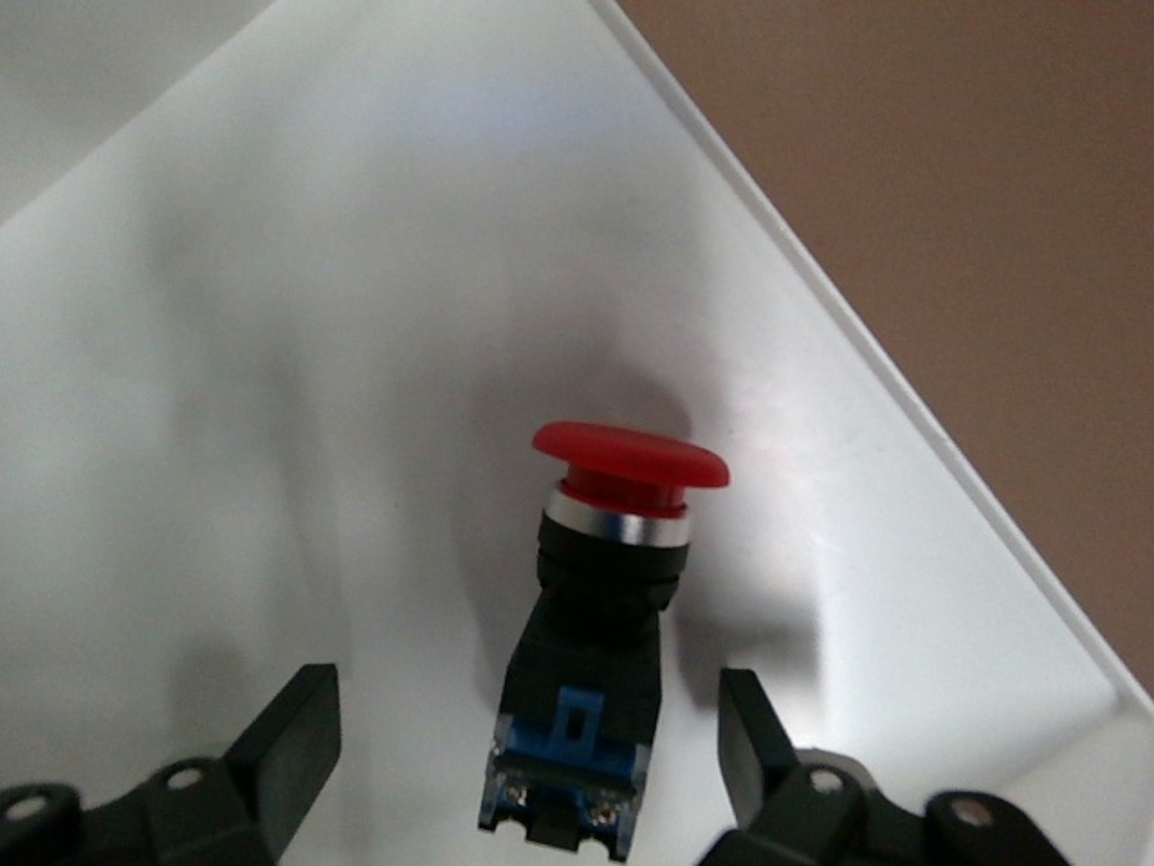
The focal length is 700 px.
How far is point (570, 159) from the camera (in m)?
0.16
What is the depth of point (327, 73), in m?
0.16
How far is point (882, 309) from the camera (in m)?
0.17
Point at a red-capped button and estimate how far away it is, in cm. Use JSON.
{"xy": [626, 469], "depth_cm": 12.3}
